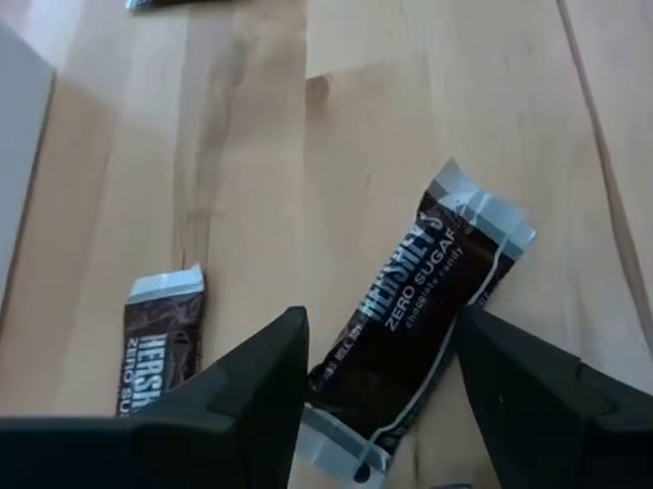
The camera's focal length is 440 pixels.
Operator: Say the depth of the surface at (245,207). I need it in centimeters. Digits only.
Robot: 14.9
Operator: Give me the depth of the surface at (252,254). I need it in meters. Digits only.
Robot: 0.141
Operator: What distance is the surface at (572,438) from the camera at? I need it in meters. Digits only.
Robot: 0.060
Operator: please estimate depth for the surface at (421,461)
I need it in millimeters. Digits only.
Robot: 102
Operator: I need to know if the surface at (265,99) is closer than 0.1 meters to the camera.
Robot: no
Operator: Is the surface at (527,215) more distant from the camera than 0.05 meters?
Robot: yes
